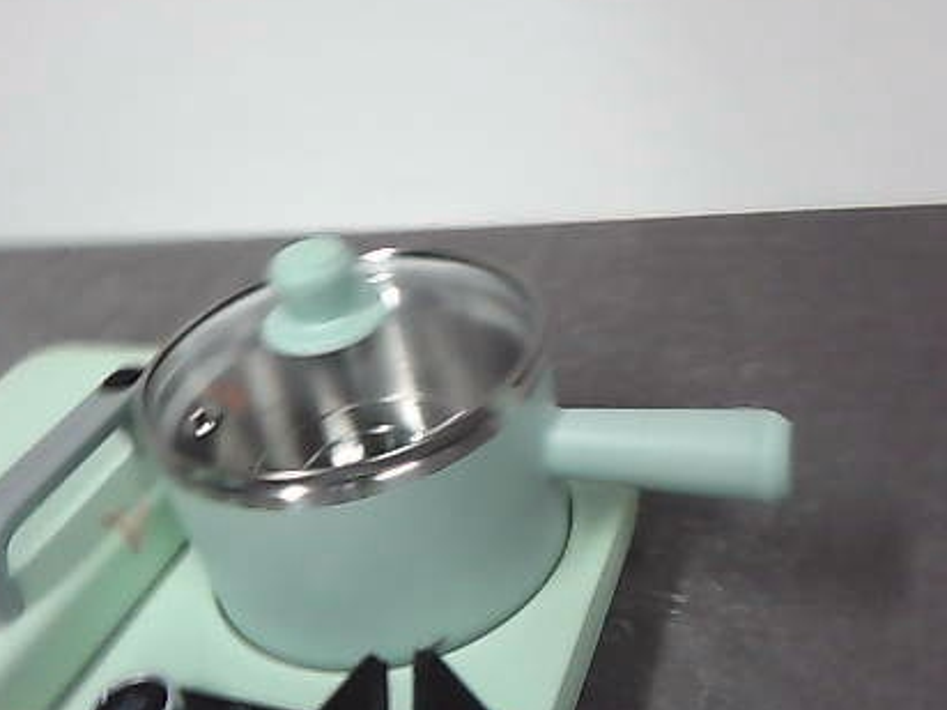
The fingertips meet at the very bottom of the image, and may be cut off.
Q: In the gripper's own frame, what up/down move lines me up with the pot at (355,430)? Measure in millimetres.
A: The gripper's vertical error to the pot at (355,430), expressed in its own frame, is 70 millimeters down.
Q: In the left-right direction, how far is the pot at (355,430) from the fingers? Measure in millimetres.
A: 16 millimeters left to line up with the pot at (355,430).
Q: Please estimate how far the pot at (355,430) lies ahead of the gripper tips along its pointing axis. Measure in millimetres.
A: 272 millimeters in the pointing direction.
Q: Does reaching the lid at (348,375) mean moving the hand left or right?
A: Left!
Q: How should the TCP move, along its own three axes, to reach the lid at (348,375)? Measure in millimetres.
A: Using the gripper's own axes, the move from the fingertips to the lid at (348,375) is 19 millimeters left, 50 millimeters down and 279 millimeters forward.
